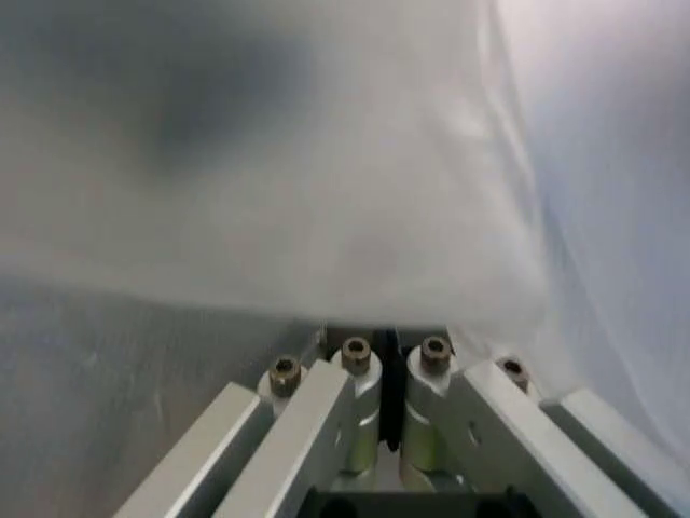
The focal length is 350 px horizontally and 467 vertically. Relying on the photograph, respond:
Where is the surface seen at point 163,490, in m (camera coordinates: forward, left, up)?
(0.059, 0.031, -0.029)

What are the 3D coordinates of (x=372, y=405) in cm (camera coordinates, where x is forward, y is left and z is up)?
(9.2, -0.7, -2.8)

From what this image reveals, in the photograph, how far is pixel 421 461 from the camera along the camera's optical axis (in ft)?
0.313

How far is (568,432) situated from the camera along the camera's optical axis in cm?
6.9

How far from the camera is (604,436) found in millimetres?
64

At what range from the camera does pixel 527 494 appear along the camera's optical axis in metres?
0.062

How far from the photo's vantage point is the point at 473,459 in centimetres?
7.5

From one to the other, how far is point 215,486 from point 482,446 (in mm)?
52

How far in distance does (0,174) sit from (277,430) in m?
0.187

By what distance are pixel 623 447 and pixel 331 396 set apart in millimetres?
54

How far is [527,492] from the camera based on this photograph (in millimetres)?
62

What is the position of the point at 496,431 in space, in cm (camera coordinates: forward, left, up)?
(6.7, -2.9, -2.4)

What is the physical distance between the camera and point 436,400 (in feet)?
0.280

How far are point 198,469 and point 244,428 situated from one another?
0.011 meters

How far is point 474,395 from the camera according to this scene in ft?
0.237

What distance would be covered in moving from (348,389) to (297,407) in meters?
0.014

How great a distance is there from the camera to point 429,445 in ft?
0.301

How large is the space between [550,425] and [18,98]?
22.4 centimetres
